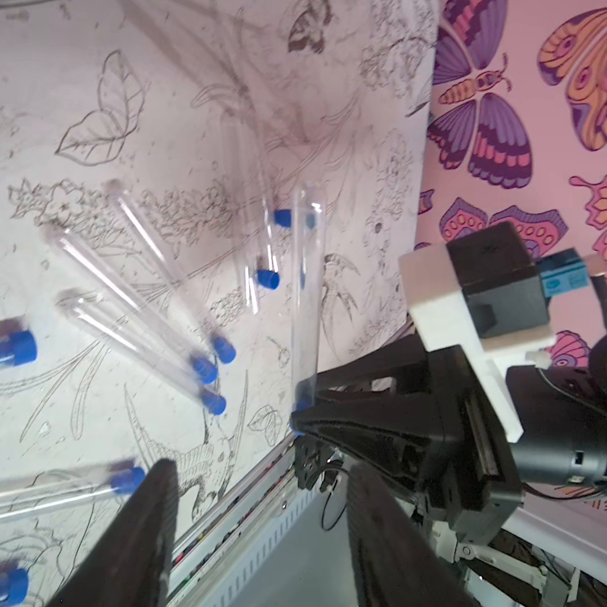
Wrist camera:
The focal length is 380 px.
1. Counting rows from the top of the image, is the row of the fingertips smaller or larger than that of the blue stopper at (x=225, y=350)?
The row number is larger for the fingertips.
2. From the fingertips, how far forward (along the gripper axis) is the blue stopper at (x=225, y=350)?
188 mm more.
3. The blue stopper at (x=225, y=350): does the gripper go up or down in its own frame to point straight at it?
It's down.
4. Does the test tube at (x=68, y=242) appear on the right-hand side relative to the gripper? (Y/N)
N
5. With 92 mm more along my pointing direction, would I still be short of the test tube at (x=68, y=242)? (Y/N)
Y
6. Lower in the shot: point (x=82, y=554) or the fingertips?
Point (x=82, y=554) is lower in the shot.
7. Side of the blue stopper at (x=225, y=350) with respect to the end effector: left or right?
Hmm, left.
